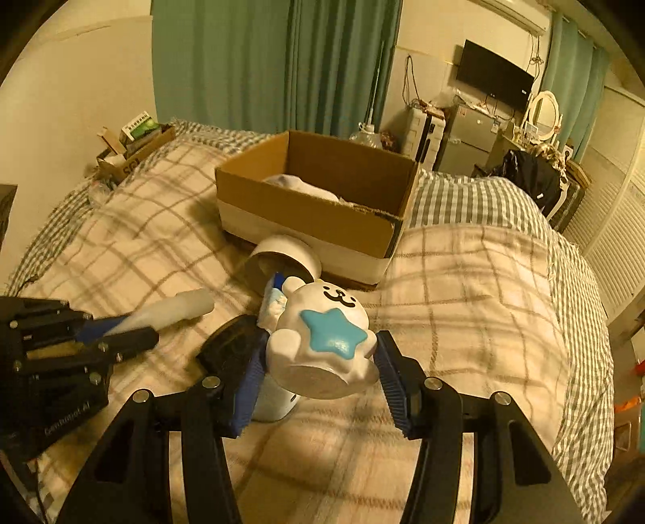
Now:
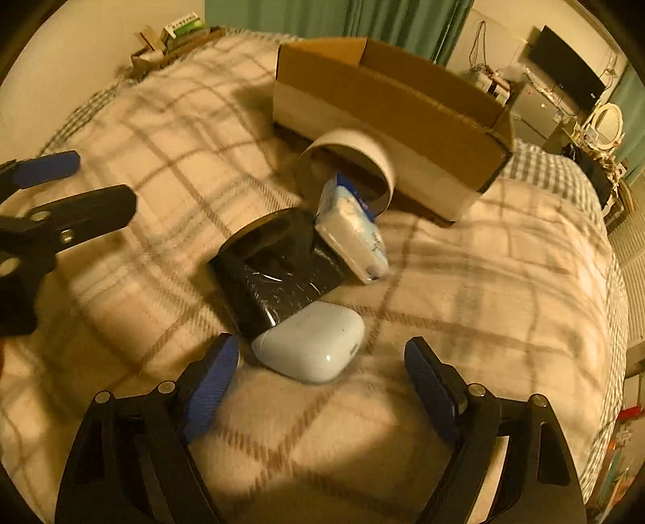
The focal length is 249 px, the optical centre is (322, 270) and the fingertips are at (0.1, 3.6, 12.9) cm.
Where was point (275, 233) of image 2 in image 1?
[234, 333]
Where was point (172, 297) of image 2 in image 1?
[176, 382]
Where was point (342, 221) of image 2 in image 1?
[273, 321]
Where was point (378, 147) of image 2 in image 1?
[299, 247]
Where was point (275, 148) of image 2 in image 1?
[228, 254]
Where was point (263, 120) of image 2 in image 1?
[215, 231]
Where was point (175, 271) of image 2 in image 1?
[175, 366]
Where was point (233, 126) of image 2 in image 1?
[193, 243]
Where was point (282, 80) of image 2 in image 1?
[222, 199]
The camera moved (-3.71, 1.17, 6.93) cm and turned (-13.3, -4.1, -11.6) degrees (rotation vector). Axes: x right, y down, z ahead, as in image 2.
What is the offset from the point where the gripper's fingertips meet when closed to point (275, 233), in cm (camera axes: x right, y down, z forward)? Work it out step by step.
In image 1: (234, 333)
Lens distortion: too large to triangulate
Estimated depth ≈ 12.2 cm
Right of the camera = (x − centre x) × depth / focal length = (275 − 322) × 12.2 / 249 = -2.3 cm
Down from the camera = (y − centre y) × depth / focal length = (233 − 270) × 12.2 / 249 = -1.8 cm
Offset = (right, down, depth) − fingertips = (-2.3, -1.8, 12.2) − (0.1, 3.6, 12.9) = (-2.4, -5.4, -0.7) cm
Between the fingers? no
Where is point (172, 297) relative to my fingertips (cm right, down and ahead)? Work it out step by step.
In image 1: (176, 382)
Lens distortion: too large to triangulate
Estimated depth ≈ 11.7 cm
Right of the camera ≈ -8.1 cm
Down from the camera ≈ 1.4 cm
Offset = (right, down, depth) − fingertips = (-8.1, 1.4, 11.7) − (0.1, 3.6, 12.9) = (-8.2, -2.2, -1.2) cm
Between the fingers? no
